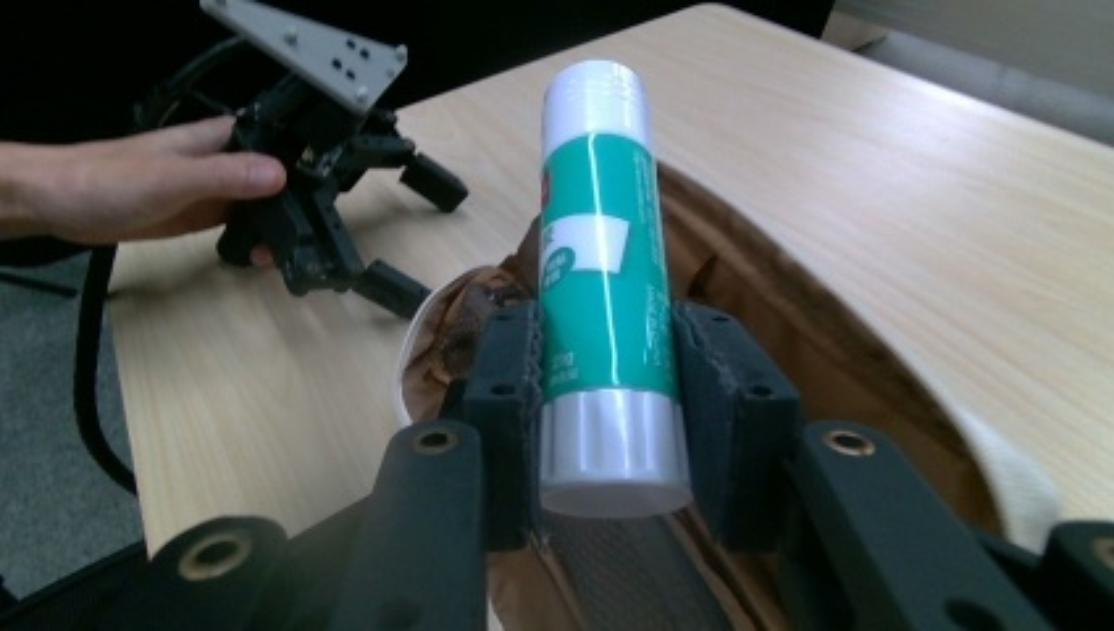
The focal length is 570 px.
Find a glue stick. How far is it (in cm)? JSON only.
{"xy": [613, 458], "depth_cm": 8.1}
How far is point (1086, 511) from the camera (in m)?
0.227
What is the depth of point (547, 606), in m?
0.208
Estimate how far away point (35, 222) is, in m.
0.266
